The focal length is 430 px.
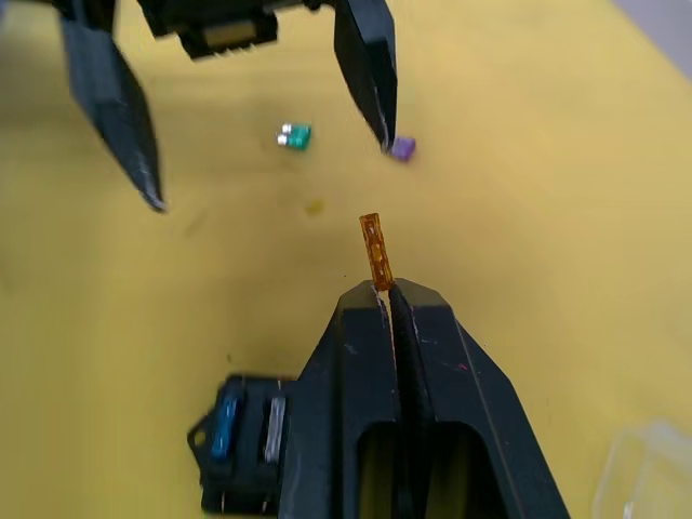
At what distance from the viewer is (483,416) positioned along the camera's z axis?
60 mm

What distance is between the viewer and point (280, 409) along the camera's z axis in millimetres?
151

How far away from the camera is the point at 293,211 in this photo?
231 mm

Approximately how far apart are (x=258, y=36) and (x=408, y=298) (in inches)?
5.15

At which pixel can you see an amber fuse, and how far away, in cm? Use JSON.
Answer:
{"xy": [375, 252], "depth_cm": 10.4}

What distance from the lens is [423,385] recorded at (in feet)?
0.21

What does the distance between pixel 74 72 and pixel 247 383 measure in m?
0.12

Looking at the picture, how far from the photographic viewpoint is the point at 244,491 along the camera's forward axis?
0.14 m

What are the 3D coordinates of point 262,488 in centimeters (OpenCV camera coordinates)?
(-2.8, 7.8, 14.2)

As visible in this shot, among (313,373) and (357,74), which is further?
(357,74)

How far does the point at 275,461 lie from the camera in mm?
143

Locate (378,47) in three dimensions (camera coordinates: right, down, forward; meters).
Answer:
(0.011, -0.068, 0.137)

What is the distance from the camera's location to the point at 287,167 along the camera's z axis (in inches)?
9.71

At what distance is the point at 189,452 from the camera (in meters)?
0.17

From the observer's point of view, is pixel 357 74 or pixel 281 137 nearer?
pixel 357 74

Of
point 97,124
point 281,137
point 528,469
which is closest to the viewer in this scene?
point 528,469

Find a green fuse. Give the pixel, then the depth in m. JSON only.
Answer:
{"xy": [294, 136], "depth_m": 0.253}

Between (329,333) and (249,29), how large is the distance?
133 millimetres

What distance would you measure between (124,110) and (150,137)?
12 mm

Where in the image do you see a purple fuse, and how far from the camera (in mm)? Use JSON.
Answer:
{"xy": [402, 147], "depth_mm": 261}
